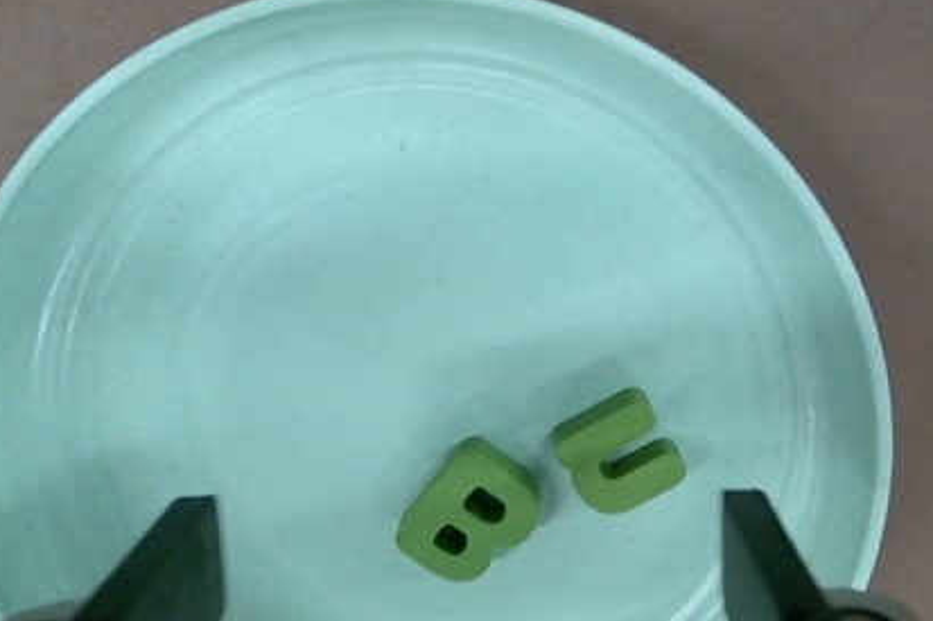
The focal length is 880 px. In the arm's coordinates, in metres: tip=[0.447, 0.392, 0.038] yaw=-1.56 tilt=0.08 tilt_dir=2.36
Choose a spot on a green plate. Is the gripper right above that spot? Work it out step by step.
Green plate: at (141, 326)
Going straight down, the gripper lands at: (491, 422)
Gap right in the image ≈ -0.079 m
Gap up in the image ≈ 0.024 m
Image right, in the arm's axes = (cos(yaw), sin(yaw)) = (cos(-1.56), sin(-1.56)) = (0.011, -1.000)
Image up, in the arm's axes = (-sin(yaw), cos(yaw)) = (1.000, 0.011)
Move = gap right * image right + gap up * image up = -0.079 * (0.011, -1.000) + 0.024 * (1.000, 0.011) = (0.023, 0.079) m
New position = tip + move = (0.447, 0.392) + (0.023, 0.079) = (0.470, 0.471) m
Length of the move = sqrt(0.023^2 + 0.079^2) = 0.082 m
Lined up (within 0.02 m)? 0.082 >= 0.02, so no
